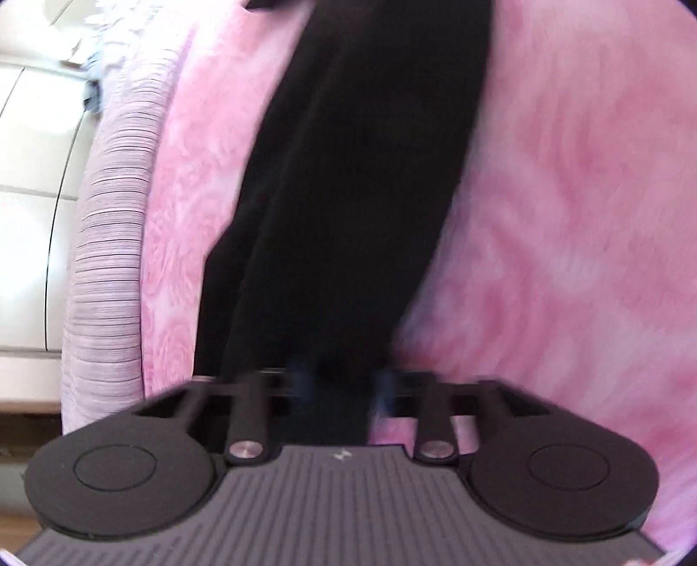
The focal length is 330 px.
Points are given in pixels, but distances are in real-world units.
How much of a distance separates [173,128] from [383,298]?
1.513 ft

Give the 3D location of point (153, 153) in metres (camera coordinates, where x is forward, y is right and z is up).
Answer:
(0.466, -0.330, 0.218)

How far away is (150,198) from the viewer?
45.1 cm

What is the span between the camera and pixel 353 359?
0.144 meters

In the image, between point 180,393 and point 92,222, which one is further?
point 92,222

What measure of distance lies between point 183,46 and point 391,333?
2.357 feet

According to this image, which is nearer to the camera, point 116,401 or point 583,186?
point 583,186

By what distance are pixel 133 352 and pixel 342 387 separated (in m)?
0.432

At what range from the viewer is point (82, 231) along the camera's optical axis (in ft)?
1.311

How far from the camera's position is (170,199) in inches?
14.58

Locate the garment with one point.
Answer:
(370,153)

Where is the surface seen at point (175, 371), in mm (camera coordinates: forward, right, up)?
(322, -190, -104)

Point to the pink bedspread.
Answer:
(566, 218)

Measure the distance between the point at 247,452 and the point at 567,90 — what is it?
15.7 centimetres

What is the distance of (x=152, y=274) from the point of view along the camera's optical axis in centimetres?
39.4

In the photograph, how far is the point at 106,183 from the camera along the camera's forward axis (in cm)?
41.1

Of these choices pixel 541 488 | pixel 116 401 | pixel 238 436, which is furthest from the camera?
pixel 116 401

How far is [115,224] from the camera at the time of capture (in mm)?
418

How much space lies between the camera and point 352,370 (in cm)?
14.4
